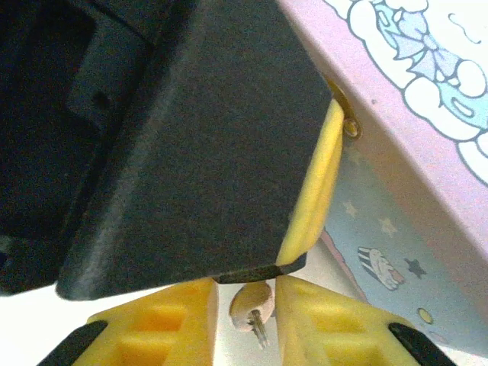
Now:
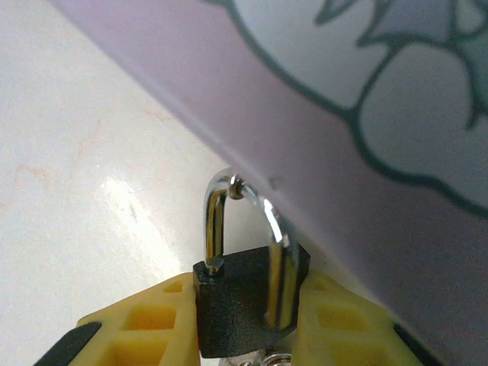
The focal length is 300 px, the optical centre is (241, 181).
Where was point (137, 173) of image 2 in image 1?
hidden
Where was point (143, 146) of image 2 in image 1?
hidden
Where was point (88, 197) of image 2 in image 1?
hidden
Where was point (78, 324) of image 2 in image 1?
on the gripper
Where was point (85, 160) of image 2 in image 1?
hidden
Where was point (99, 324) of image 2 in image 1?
on the gripper
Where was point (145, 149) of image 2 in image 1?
hidden
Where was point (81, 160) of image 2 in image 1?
hidden
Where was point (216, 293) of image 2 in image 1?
moved
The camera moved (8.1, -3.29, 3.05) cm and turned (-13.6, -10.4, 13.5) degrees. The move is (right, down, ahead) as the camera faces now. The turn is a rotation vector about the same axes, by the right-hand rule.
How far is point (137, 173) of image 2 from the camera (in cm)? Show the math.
Match in image 1: hidden, so can't triangulate
Depth by eye ≈ 11.1 cm
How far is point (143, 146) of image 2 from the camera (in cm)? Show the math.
Match in image 1: hidden, so can't triangulate
Depth by eye ≈ 11.1 cm
